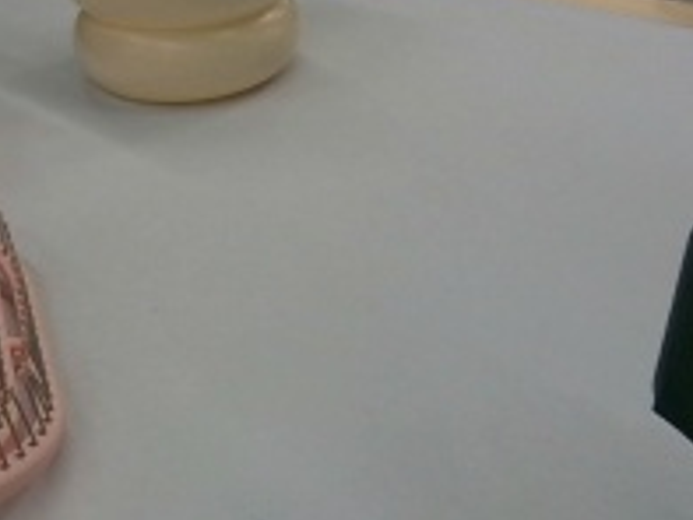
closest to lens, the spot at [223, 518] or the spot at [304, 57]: the spot at [223, 518]
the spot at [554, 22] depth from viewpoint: 40.2 centimetres
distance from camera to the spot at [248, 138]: 29.8 centimetres
